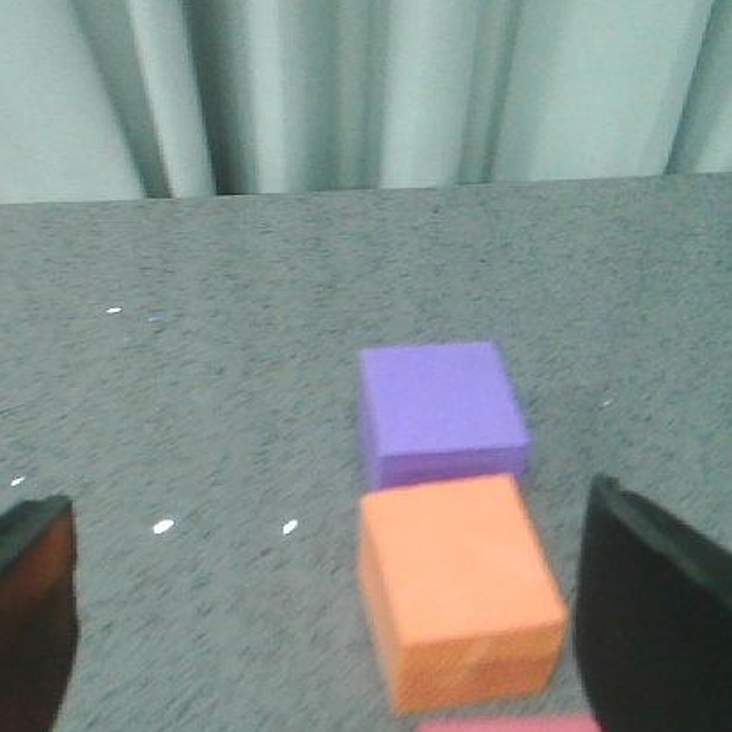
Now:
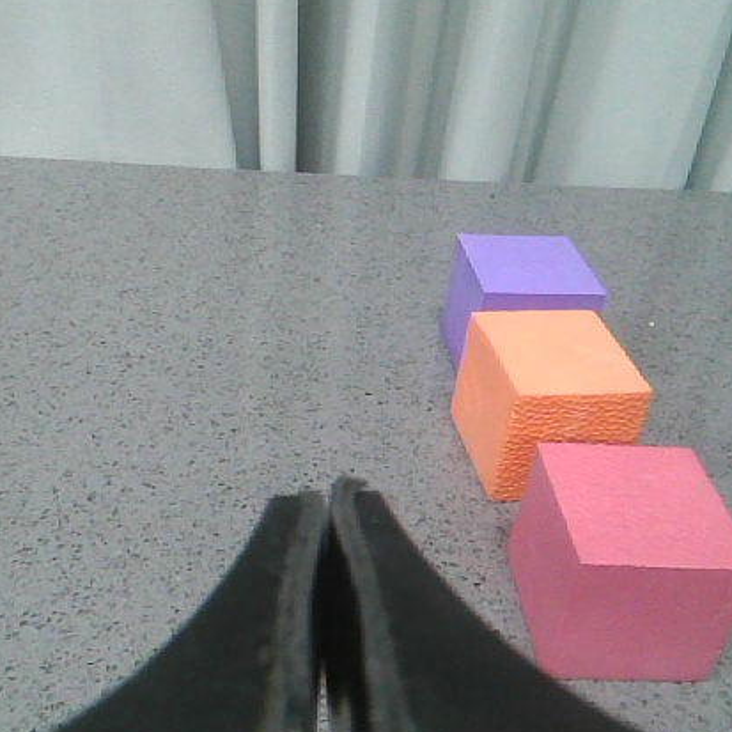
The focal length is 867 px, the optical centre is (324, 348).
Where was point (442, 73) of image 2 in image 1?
[370, 65]
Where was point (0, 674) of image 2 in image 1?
out of view
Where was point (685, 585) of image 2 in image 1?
out of view
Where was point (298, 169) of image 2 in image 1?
[217, 190]
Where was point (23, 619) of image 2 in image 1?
out of view
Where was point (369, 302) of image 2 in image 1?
[278, 401]
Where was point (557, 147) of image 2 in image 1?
[515, 133]
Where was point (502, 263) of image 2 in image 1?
[407, 399]
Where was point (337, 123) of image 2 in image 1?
[254, 133]
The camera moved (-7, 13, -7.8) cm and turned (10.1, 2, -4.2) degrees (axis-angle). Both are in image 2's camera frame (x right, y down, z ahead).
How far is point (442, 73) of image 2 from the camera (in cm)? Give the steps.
Same point in image 1: (370, 65)
Lens distortion: small
Without the rotation = (370, 65) rotated by (-10.1, -2, 4.2) degrees = (353, 229)
Parallax in y = 229 - 73 = 156 px
Pixels from centre = 229 - 348 = -119 px
Depth = (focal length * move down - pixels from centre * move ahead) / parallax = (867 * 13 - (-119) * (-7.8)) / 156 = (11271 - 928.2) / 156 = 10342.8 / 156 = 66.3 cm
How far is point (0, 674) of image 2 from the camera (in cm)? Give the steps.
Same point in image 1: out of view, so can't triangulate
Estimated depth: about 29.3 cm
